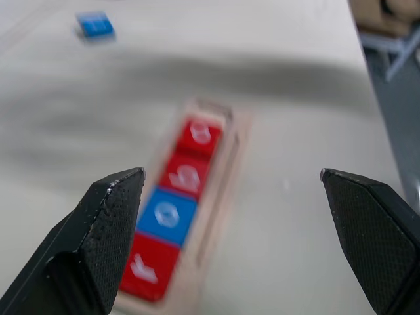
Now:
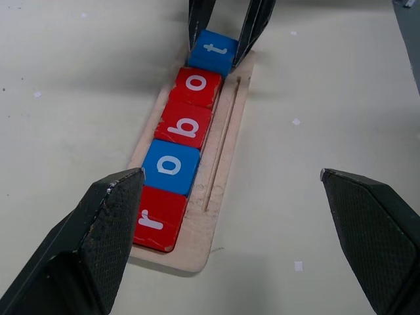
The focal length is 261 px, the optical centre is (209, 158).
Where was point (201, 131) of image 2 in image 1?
[200, 183]
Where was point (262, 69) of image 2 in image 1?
[259, 131]
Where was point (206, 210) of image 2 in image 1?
[198, 264]
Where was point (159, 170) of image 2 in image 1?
[157, 218]
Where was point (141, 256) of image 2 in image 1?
[129, 305]
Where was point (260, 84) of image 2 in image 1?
[257, 145]
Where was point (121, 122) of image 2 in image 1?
[124, 167]
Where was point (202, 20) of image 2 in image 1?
moved
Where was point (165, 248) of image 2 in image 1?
[155, 299]
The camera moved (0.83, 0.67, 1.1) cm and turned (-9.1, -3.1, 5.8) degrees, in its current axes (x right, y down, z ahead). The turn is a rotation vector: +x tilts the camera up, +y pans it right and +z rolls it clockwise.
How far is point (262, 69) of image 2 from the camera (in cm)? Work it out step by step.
Match in image 1: (259, 131)
Lens distortion: small
Without the rotation = (259, 131) rotated by (9.1, 3.1, -5.8) degrees = (270, 82)
Disparity in y = 82 - 69 = 13 px
Pixels from centre = 82 - 158 = -76 px
Depth = (focal length · move down - pixels from centre · move ahead) / disparity = (261 · 0.67 - (-76) · 1.1) / 13 = (174.87 - (-83.6)) / 13 = 258.47 / 13 = 19.9 cm
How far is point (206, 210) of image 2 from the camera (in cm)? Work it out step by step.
Match in image 1: (198, 264)
Lens distortion: small
Without the rotation = (198, 264) rotated by (9.1, 3.1, -5.8) degrees = (221, 218)
Disparity in x = 221 - 206 = 15 px
Pixels from centre = 221 - 209 = 12 px
Depth = (focal length · move right - pixels from centre · move ahead) / disparity = (261 · 0.83 - 12 · 1.1) / 15 = (216.63 - 13.2) / 15 = 203.43 / 15 = 13.6 cm
